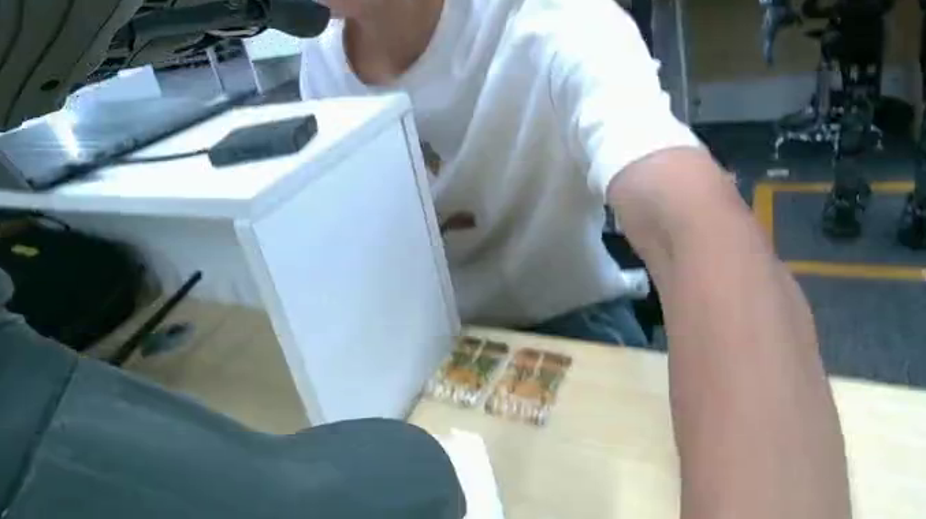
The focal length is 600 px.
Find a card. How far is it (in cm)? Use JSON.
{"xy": [520, 399], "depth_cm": 49.6}
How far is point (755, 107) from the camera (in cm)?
267.1
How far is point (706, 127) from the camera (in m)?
2.790
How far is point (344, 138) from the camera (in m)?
0.431
